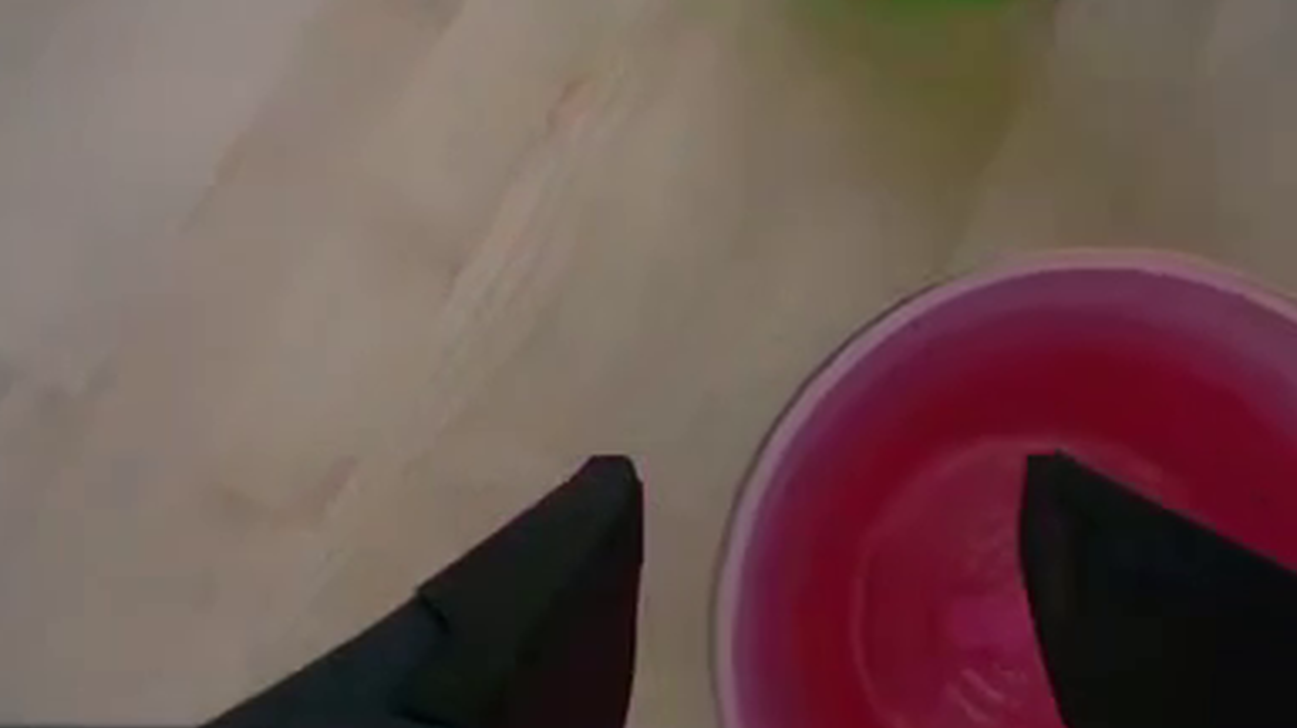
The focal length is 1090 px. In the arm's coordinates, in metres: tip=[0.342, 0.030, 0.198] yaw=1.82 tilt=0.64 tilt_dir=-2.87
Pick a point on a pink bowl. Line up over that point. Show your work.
Pink bowl: at (1130, 358)
Where the gripper would land: (803, 580)
Offset right in the picture ≈ 0.074 m
Offset up in the picture ≈ 0.048 m
Picture right, in the arm's axes = (cos(yaw), sin(yaw)) = (cos(1.82), sin(1.82)) = (-0.247, 0.969)
Picture up, in the arm's axes = (-sin(yaw), cos(yaw)) = (-0.969, -0.247)
Move = offset right × picture right + offset up × picture up = 0.074 × (-0.247, 0.969) + 0.048 × (-0.969, -0.247) = (-0.065, 0.060) m
Goal = tip + move = (0.342, 0.030) + (-0.065, 0.060) = (0.277, 0.090) m
Distance to move = √((-0.065)² + 0.060²) = 0.088 m
Lined up before moving (within 0.02 m)? 0.088 ≥ 0.02, so no
